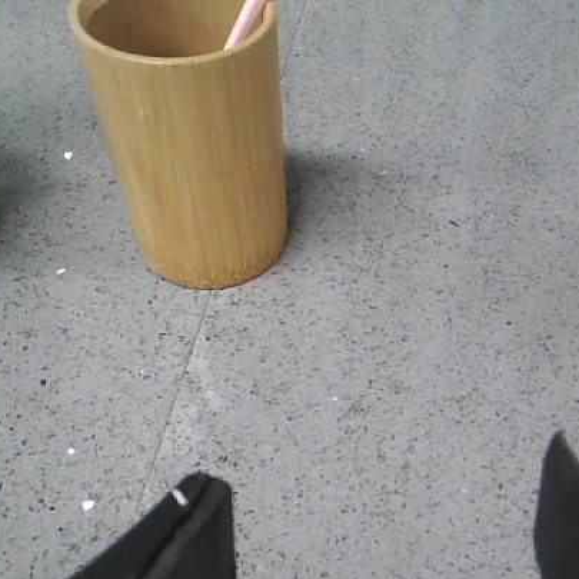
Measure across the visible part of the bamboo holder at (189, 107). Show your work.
Physical size ≈ 7.5 cm
Opposite edges: (109, 145), (282, 138)
Size in pixels = sqrt((282 - 109)^2 + (145 - 138)^2) = 173 px
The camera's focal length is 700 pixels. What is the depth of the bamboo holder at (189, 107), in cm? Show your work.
Depth = focal length * physical size / size in pixels = 700 * 7.5 / 173 = 30.3 cm
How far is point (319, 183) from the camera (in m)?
0.418
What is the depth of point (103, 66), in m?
0.270
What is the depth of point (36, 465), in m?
0.303
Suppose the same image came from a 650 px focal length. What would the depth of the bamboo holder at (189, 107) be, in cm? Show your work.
Depth = focal length * physical size / size in pixels = 650 * 7.5 / 173 = 28.2 cm
